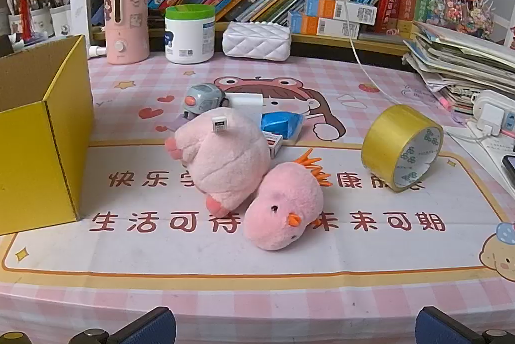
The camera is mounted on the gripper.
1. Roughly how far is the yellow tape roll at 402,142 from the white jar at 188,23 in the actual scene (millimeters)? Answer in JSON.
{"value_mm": 447}
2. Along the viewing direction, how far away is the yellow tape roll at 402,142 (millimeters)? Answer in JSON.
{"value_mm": 334}
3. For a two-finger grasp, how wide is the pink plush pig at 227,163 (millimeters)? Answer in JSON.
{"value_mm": 68}
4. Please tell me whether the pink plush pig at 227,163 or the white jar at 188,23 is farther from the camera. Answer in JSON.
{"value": "white jar"}
